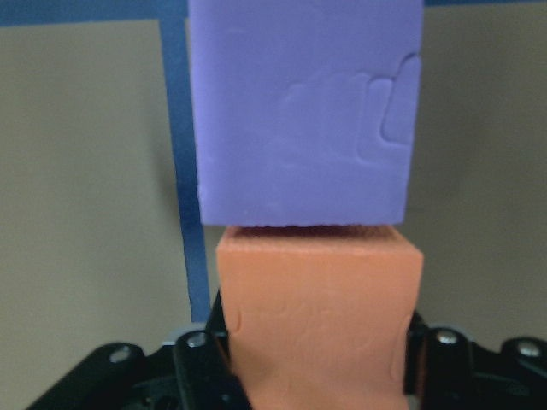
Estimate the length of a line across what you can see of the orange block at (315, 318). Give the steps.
True span ≈ 5.2 cm
Edges: (225, 318), (410, 318)
Span in the image = 410 − 225 = 185 px
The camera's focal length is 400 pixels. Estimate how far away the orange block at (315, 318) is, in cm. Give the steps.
Distance = focal length × true span / span in the image = 400 × 5.2 / 185 = 11.2 cm
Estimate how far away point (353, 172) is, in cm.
10.6
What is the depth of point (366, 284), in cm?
11.1
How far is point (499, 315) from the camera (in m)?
0.185
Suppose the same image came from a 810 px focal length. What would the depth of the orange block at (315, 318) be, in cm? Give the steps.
Distance = focal length × true span / span in the image = 810 × 5.2 / 185 = 22.8 cm
